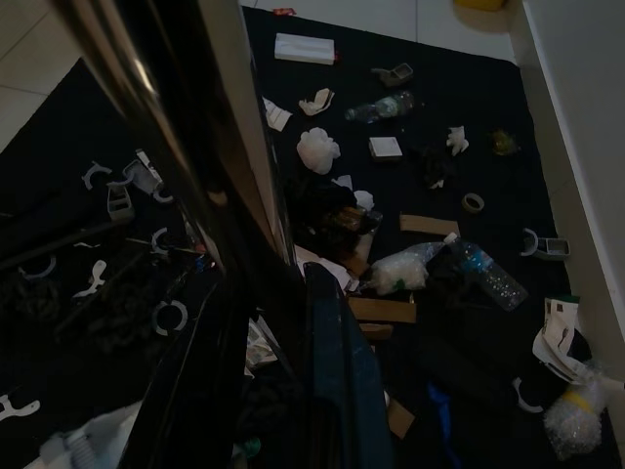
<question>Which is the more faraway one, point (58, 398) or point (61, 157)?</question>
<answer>point (61, 157)</answer>
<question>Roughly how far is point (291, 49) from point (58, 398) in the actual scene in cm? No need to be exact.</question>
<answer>98 centimeters</answer>
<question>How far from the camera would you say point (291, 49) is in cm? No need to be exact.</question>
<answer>111 centimeters</answer>
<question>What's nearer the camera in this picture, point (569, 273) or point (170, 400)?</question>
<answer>point (170, 400)</answer>
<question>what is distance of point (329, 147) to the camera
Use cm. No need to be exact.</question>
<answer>86 centimeters</answer>
